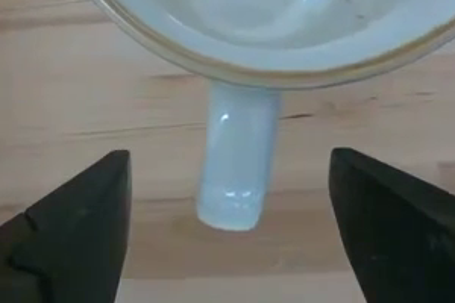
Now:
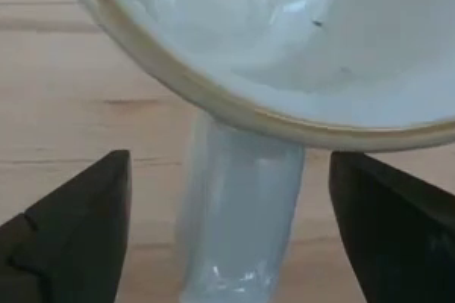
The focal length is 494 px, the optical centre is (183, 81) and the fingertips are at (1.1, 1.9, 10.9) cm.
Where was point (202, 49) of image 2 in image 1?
[242, 21]
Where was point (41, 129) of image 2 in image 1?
[105, 104]
